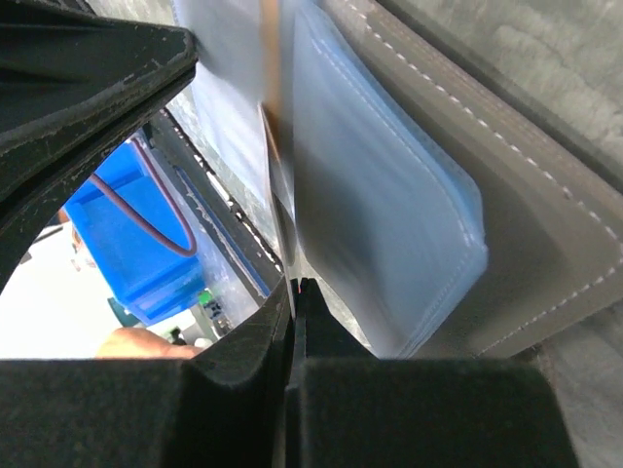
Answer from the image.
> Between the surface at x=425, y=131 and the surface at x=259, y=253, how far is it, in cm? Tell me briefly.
Somewhere around 19.9 centimetres.
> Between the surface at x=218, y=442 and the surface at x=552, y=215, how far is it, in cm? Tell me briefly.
Somewhere around 5.8 centimetres.
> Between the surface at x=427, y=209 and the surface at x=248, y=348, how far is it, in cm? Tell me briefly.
Somewhere around 4.5 centimetres.
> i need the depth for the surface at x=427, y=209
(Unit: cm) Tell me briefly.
Somewhere near 8.1 centimetres.
